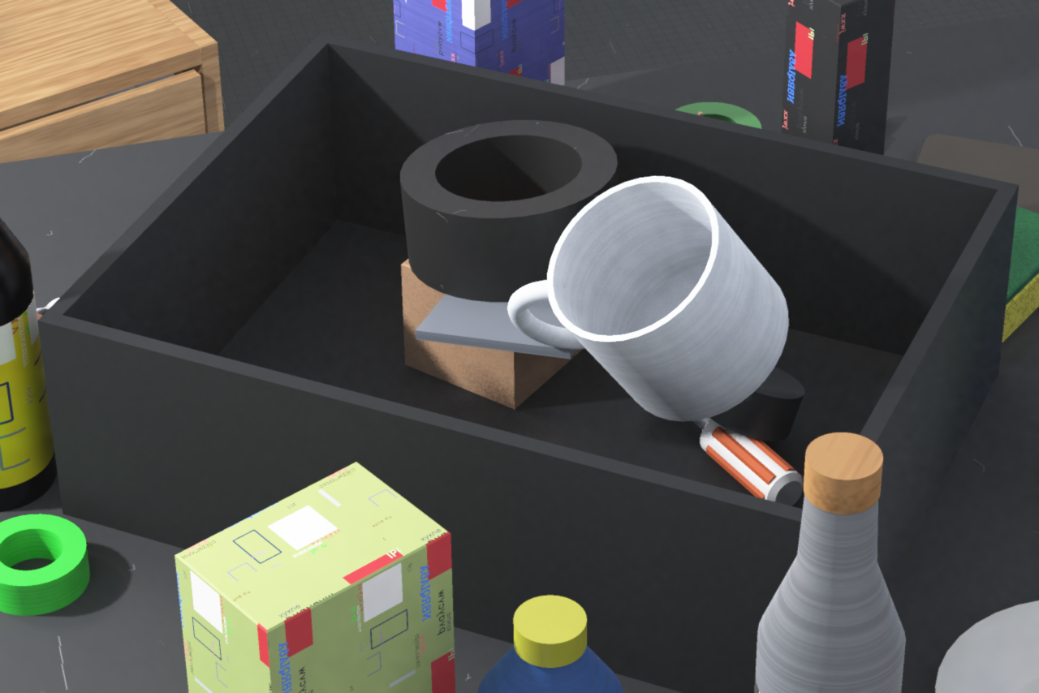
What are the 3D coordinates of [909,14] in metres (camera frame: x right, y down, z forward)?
(0.465, -0.397, 3.483)

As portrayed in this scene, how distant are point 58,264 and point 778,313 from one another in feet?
1.542

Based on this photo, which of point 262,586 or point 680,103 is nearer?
point 262,586

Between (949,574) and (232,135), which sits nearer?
(949,574)

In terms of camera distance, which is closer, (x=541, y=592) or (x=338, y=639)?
(x=338, y=639)

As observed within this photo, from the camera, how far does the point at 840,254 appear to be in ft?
5.090

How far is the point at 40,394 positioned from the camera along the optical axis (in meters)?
1.460

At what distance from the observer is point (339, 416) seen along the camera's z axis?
1.355m

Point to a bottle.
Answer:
(834,585)

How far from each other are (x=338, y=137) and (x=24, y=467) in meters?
0.295

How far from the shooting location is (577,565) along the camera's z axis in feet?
4.413

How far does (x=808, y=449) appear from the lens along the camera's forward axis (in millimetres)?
1136

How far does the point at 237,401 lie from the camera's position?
1.378 meters

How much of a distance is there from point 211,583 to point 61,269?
1.663 feet

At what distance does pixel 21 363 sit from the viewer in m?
1.435

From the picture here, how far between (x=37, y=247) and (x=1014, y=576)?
595 millimetres

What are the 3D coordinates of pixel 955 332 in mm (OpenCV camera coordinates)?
(214, -7, 1430)

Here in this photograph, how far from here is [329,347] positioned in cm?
158.2
